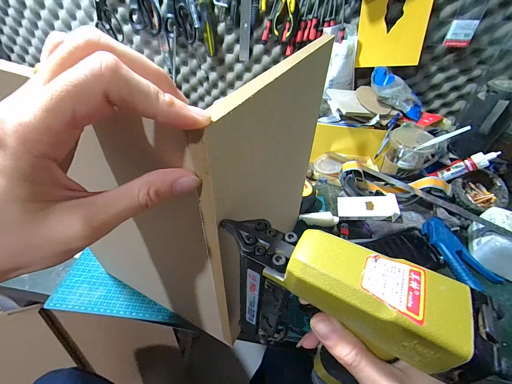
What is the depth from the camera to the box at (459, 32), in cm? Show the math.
Edge pixels: (442, 44), (479, 20)
Physical size parallel to the image plane ≈ 9.8 cm
Size in pixels = √((479 − 442)² + (44 − 20)²) = 44 px
Focal length ≈ 250 px
Distance from the camera = focal length × physical size ÷ size in pixels = 250 × 9.8 ÷ 44 = 55.7 cm
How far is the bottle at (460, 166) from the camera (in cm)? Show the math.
Edge pixels: (433, 176), (501, 152)
Physical size parallel to the image plane ≈ 15.4 cm
Size in pixels = √((501 − 433)² + (176 − 152)²) = 72 px
Distance from the camera = focal length × physical size ÷ size in pixels = 250 × 15.4 ÷ 72 = 53.5 cm
